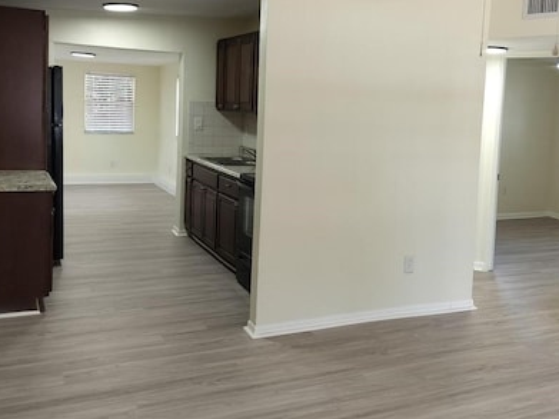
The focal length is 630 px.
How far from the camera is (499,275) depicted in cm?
572

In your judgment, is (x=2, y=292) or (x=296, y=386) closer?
(x=296, y=386)

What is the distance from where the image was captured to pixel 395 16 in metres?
4.11

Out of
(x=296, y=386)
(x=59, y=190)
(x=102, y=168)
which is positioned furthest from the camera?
(x=102, y=168)

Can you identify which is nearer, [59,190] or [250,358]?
[250,358]

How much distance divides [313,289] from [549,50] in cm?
265

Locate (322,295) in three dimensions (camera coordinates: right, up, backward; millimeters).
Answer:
(297, -577, -4304)

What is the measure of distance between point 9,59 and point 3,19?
291 millimetres

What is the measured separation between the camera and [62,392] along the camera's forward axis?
3456mm

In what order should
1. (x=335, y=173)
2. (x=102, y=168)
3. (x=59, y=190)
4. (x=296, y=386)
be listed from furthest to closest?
(x=102, y=168), (x=59, y=190), (x=335, y=173), (x=296, y=386)

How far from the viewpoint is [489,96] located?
5563 mm

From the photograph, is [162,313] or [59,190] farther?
[59,190]

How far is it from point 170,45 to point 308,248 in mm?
3394

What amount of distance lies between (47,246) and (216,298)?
4.14 feet

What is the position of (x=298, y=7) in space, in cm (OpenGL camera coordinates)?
(12, 128, -391)

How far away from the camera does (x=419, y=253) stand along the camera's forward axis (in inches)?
177

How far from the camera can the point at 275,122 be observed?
399 centimetres

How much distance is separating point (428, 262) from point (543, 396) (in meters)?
1.40

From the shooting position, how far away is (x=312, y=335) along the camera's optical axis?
421 cm

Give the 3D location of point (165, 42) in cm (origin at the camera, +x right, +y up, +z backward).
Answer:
(-119, 175, -661)

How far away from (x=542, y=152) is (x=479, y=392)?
602 cm

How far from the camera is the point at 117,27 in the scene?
648cm

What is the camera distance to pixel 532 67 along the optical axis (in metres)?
8.05
